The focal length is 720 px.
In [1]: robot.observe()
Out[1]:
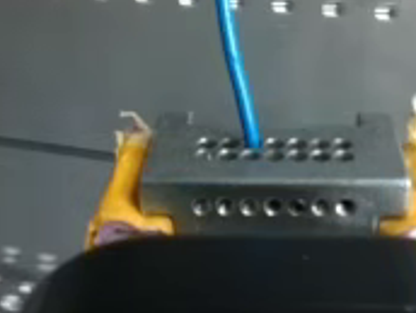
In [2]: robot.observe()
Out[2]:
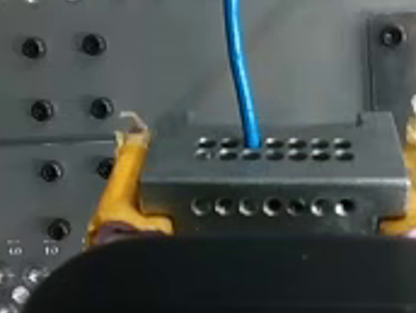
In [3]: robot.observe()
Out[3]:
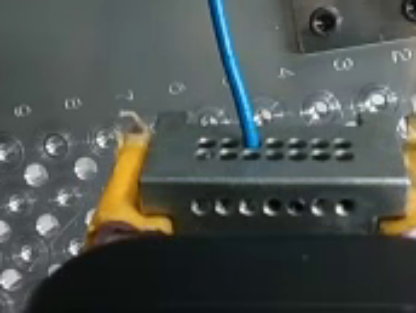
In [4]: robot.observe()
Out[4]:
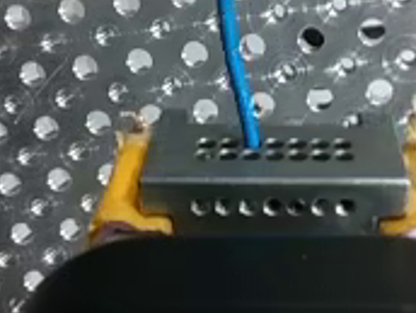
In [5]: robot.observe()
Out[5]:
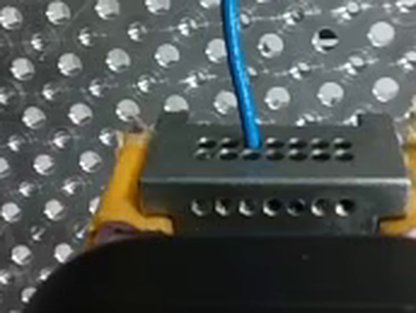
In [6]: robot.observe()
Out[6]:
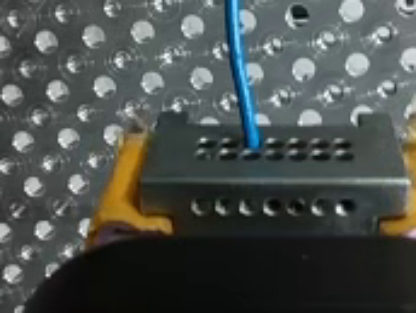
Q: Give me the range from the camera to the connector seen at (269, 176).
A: 11.7 cm
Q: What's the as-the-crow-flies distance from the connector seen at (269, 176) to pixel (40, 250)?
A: 22.7 cm
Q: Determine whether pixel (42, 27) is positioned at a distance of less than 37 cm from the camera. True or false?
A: True
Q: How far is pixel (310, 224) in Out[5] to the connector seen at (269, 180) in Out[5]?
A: 1.0 cm
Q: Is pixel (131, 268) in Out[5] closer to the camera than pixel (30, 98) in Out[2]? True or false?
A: True
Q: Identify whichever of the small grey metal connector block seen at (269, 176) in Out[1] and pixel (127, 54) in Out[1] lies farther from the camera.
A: Pixel (127, 54) in Out[1]
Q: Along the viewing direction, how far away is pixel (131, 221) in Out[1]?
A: 12.1 cm
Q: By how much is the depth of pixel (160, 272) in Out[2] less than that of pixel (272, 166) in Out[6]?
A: 3.4 cm
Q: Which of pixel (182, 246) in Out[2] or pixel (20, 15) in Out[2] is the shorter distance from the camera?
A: Pixel (182, 246) in Out[2]
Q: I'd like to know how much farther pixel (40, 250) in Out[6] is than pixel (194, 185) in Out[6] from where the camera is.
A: 20.7 cm
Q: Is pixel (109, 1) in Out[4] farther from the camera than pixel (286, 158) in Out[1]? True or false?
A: True
